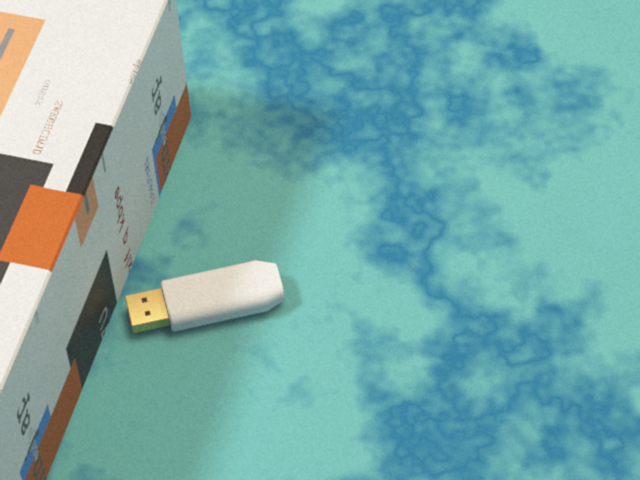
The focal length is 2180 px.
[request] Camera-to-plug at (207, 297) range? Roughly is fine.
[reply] Maybe 686 millimeters.
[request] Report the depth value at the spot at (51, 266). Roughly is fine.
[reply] About 625 millimeters from the camera.
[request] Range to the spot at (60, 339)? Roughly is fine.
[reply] The camera is 645 millimeters from the spot at (60, 339).
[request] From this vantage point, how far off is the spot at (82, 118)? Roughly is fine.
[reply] It's about 658 millimeters away.
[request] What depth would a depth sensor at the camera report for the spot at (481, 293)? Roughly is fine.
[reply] About 695 millimeters.
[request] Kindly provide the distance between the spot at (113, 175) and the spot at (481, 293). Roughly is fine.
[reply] That's roughly 124 millimeters.
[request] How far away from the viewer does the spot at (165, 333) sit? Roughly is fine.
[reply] It's 690 millimeters away.
